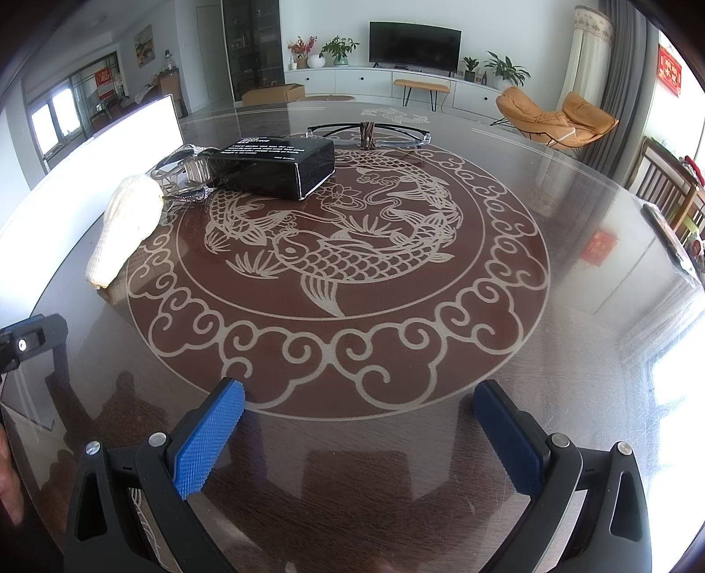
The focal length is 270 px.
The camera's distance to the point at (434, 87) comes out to 173 centimeters.
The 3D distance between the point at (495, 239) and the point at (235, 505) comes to 22 centimeters.
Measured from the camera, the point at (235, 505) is 8 centimeters away.
